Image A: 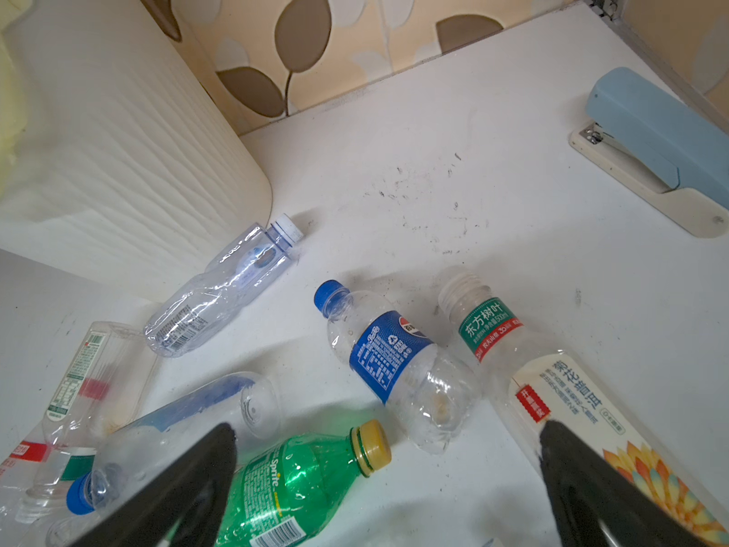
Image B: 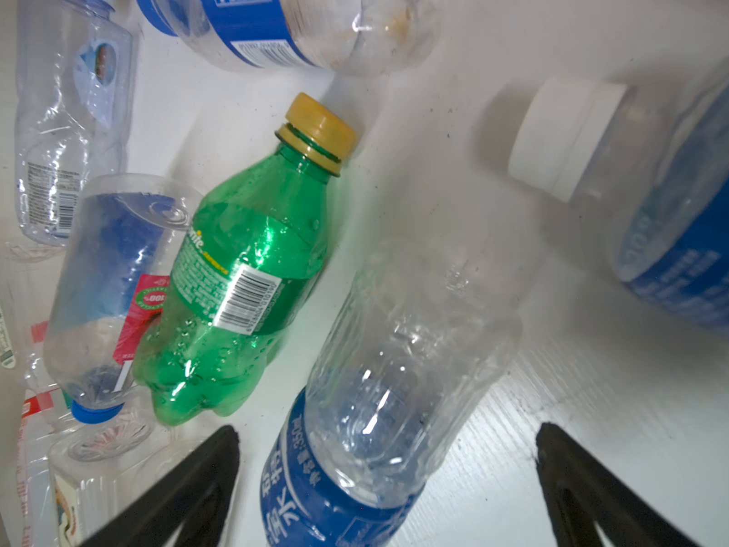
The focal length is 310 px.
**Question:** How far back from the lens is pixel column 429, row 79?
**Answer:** It's 13.8 cm away.

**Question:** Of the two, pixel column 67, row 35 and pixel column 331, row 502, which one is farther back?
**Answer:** Farther: pixel column 67, row 35

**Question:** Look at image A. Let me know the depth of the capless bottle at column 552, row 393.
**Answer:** It's 17.2 cm away.

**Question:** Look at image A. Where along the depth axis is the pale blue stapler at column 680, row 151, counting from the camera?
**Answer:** I'd estimate 21.4 cm.

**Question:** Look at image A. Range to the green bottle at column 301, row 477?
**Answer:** Estimated at 21.3 cm.

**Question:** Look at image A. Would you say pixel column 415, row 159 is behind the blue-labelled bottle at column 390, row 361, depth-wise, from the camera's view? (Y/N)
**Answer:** Y.

